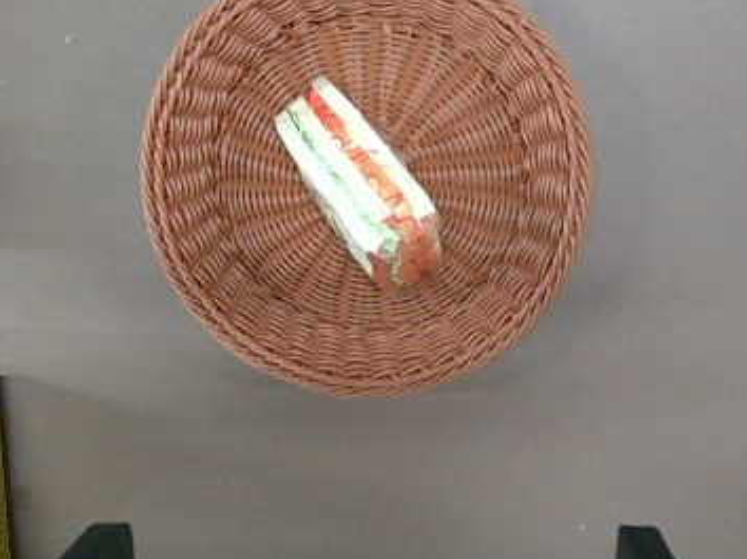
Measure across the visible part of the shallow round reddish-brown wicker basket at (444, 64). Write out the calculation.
True size ≈ 29.2 cm
Edge pixels: (142, 169), (589, 169)
Size in the image = 589 − 142 = 447 px
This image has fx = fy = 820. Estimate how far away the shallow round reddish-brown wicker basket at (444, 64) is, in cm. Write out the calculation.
Distance = focal length × true size ÷ size in the image = 820 × 29.2 ÷ 447 = 53.6 cm
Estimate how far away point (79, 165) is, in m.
0.583
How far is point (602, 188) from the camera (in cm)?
59.2
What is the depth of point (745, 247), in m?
0.602
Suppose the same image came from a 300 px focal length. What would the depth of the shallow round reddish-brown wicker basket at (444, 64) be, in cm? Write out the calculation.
Distance = focal length × true size ÷ size in the image = 300 × 29.2 ÷ 447 = 19.6 cm
